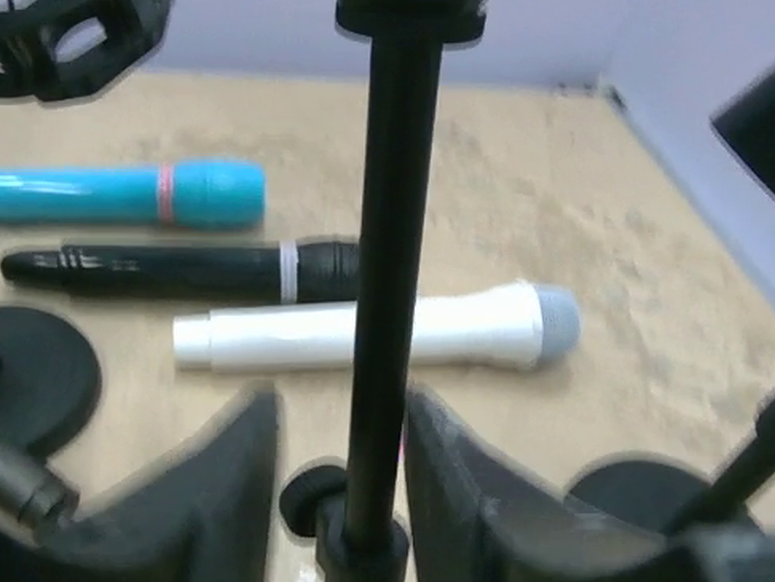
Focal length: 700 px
Q: How far would my fingertips travel in a straight line to get to the microphone at pixel column 287, row 271 (millimeters)? A rough figure will do. Tell me briefly.
A: Distance is 266 mm.
